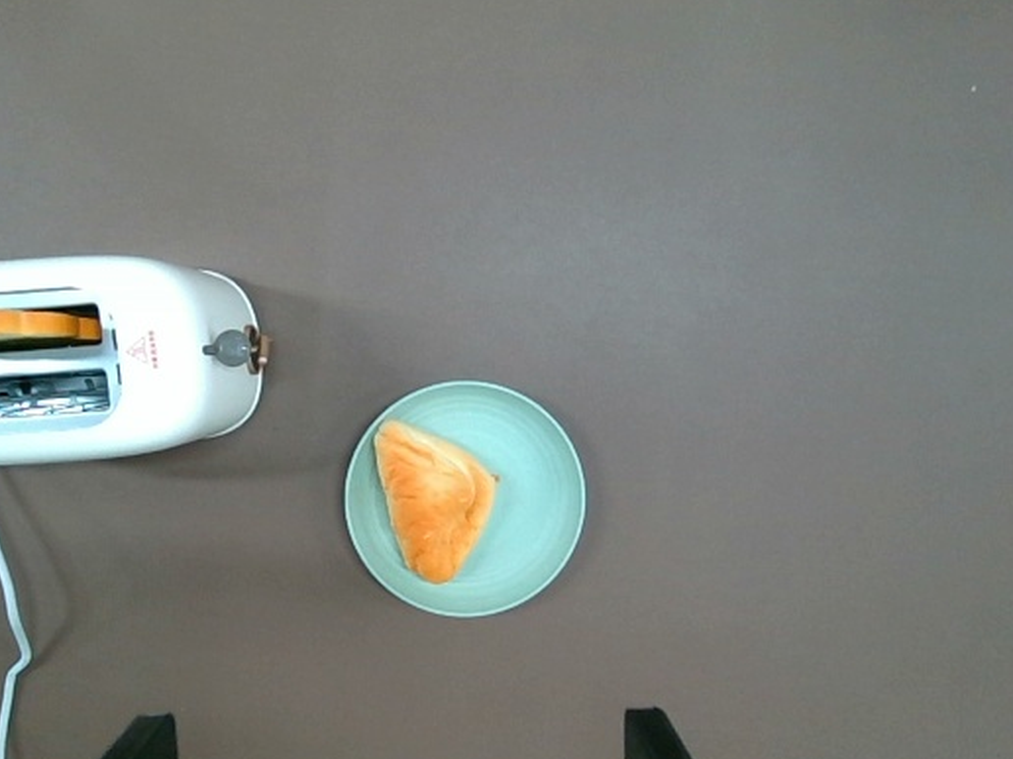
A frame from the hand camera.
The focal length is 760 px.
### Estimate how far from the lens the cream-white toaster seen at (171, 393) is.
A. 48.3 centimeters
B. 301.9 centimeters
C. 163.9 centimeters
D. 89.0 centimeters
A

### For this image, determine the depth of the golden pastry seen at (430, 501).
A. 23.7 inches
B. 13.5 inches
A

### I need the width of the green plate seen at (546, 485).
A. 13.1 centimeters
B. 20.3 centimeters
B

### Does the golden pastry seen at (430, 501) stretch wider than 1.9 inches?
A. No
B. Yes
B

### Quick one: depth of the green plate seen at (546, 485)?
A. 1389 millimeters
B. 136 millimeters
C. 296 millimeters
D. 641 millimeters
D

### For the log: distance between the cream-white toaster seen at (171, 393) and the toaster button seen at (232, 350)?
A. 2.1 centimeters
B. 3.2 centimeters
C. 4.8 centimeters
C

